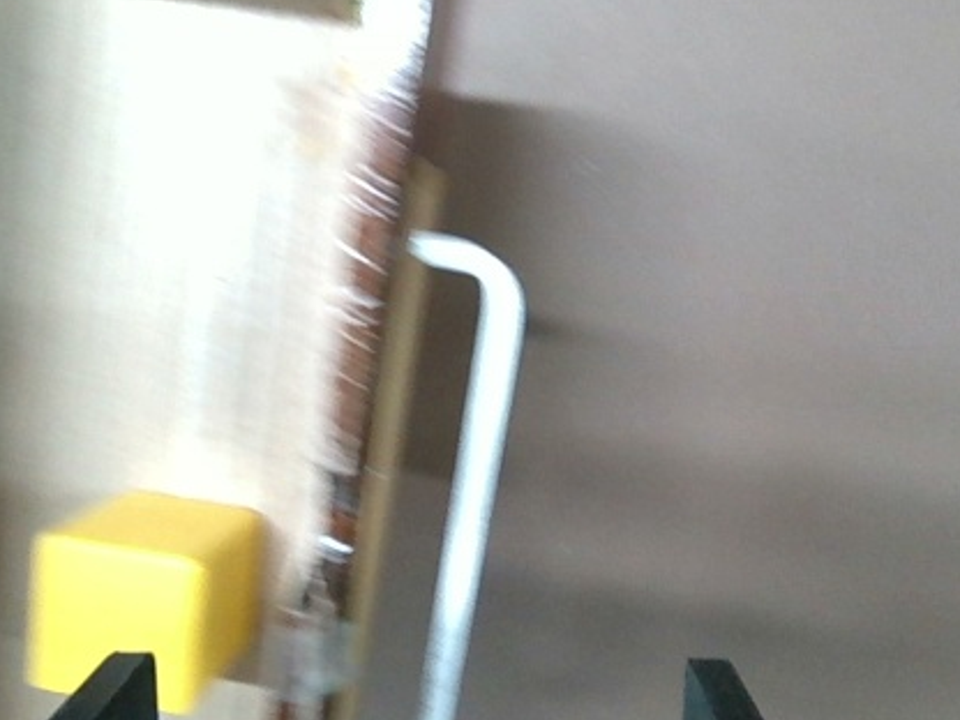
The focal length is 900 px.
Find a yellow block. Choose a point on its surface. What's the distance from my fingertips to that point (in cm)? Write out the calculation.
Where the fingertips would meet: at (421, 680), depth ≈ 16.4 cm
Yellow block: at (151, 573), depth ≈ 25.8 cm
Forward = object depth - fingertip depth = 25.8 - 16.4 = 9.4 cm
Right of the fingertips ≈ -8.4 cm
Down from the fingertips ≈ 0.5 cm
Total distance = √(forward² + right² + down²) = √(9.4² + (-8.4)² + 0.5²) = 12.6 cm
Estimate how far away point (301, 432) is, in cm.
30.0
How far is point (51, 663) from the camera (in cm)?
26.4
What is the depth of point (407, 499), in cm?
42.5
